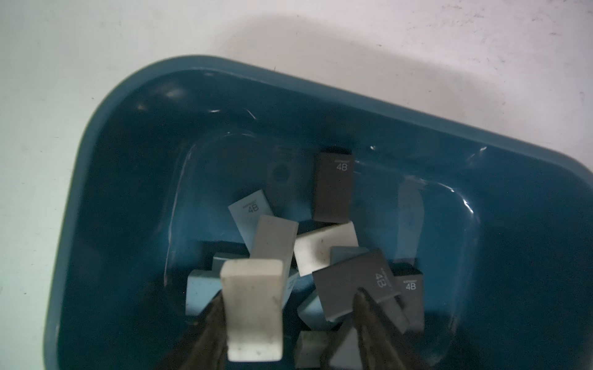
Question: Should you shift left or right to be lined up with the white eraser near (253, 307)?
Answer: left

